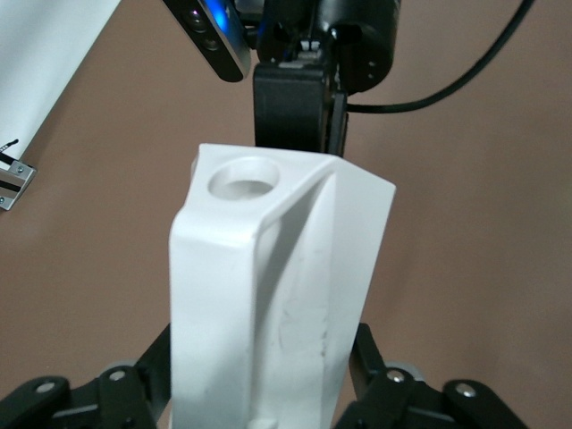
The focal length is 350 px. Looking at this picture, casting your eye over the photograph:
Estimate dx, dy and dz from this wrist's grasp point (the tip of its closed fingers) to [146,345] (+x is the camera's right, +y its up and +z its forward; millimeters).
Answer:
(-213, -137, 374)

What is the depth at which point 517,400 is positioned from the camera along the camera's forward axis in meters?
0.514

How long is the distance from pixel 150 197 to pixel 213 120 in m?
0.169

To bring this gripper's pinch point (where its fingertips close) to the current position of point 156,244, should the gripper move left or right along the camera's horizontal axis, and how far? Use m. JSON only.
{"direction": "left", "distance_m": 0.205}

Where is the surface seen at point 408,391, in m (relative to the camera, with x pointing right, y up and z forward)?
(0.036, -0.052, 0.104)

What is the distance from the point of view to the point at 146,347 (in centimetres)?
53.8

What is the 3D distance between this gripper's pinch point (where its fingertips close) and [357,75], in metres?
0.155

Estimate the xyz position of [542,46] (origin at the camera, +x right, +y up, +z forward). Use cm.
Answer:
(45.2, 30.7, 61.2)

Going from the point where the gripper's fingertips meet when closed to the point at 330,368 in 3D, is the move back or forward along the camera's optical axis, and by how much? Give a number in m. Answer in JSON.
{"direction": "back", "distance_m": 0.037}

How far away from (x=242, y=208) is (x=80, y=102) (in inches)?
26.17

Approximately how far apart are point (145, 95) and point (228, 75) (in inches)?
18.46

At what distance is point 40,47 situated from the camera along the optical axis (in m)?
0.630

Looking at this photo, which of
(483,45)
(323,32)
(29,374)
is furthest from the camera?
(483,45)

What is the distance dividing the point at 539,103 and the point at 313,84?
62.2cm

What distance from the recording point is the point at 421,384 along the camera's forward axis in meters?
0.112

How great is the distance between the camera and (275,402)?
116 millimetres

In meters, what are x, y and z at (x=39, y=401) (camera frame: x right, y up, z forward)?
(-0.069, -0.051, 0.095)

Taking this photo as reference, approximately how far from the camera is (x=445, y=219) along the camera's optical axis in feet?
1.845

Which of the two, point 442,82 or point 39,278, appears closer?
point 39,278

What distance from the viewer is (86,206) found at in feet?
1.899

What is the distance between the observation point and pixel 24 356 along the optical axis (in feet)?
1.771

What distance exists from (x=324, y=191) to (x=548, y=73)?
71.1 cm

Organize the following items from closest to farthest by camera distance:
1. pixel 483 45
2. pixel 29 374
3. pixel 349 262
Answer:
pixel 349 262, pixel 29 374, pixel 483 45

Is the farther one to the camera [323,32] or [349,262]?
[323,32]

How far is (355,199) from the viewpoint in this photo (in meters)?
0.115

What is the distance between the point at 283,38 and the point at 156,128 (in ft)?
1.586

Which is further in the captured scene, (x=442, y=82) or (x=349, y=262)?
(x=442, y=82)
